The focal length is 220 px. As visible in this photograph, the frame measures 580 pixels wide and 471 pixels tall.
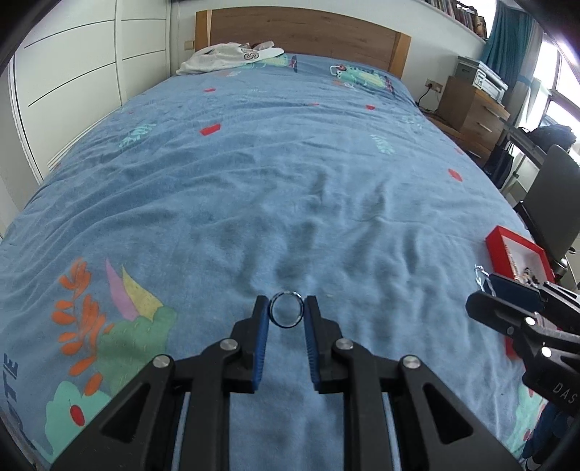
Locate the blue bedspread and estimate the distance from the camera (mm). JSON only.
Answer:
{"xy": [290, 173], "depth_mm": 283}

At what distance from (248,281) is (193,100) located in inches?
22.47

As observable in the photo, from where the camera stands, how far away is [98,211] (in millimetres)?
213

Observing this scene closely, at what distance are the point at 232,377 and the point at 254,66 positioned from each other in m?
1.315

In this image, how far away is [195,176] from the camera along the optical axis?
26.2cm

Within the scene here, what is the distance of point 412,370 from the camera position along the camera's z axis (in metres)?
0.060

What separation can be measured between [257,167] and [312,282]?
6.82 inches

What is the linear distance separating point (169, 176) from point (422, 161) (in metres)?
0.484

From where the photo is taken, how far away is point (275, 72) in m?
0.841

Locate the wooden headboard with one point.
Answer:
[301, 32]

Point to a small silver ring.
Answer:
(276, 316)

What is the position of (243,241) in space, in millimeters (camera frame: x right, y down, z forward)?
(-43, -2, 213)

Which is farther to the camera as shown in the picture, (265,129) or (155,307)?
(265,129)

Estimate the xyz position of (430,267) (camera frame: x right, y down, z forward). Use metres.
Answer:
(0.162, 0.026, 0.214)

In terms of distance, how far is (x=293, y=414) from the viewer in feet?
0.427

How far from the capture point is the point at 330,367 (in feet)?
0.234

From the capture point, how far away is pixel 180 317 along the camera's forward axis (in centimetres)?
16.2

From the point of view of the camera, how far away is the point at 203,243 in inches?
8.11

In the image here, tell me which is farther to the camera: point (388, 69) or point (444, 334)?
point (388, 69)

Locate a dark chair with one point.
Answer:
[550,203]

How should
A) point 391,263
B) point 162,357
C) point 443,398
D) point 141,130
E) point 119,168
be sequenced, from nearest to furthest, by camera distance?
point 443,398
point 162,357
point 391,263
point 119,168
point 141,130

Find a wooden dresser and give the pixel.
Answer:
[471, 109]
